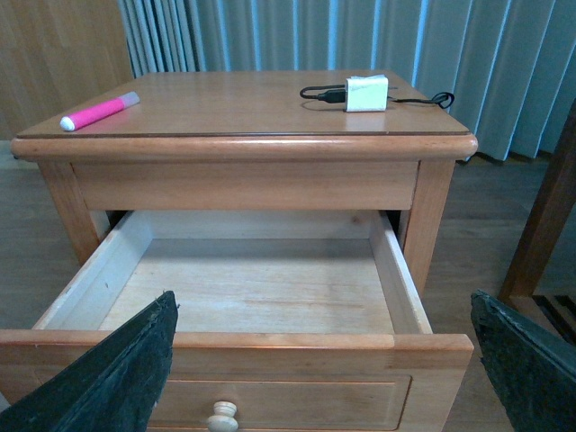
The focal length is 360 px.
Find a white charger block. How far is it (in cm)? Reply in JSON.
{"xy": [366, 92], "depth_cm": 42.0}
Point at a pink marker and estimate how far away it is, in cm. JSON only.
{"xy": [85, 117], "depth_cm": 39.4}
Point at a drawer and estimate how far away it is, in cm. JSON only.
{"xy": [325, 324], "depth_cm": 40.0}
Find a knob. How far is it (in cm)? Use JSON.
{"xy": [225, 418], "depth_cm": 27.3}
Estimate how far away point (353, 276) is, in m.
0.467
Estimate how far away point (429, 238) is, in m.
0.428
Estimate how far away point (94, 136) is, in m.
0.371
